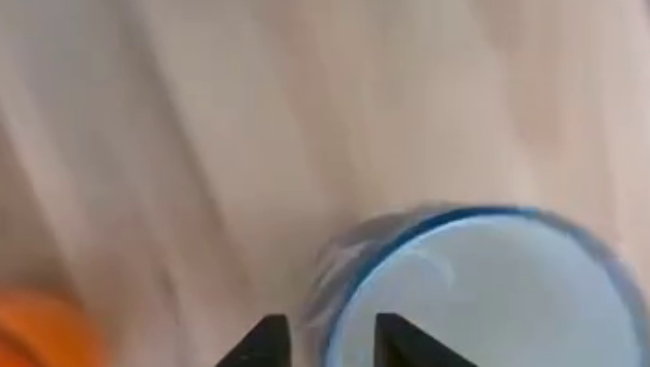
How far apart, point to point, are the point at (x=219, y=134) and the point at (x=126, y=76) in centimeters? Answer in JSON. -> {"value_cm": 6.9}
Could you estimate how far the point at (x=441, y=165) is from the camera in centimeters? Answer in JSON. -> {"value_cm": 25.0}
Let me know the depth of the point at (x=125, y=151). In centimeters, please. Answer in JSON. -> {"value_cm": 27.5}
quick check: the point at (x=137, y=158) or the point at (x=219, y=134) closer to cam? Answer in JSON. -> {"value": "point at (x=219, y=134)"}
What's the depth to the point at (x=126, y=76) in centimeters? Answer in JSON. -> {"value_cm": 27.5}
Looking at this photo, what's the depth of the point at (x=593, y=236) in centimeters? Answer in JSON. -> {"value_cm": 26.0}
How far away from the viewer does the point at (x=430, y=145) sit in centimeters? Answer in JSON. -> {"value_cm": 25.0}
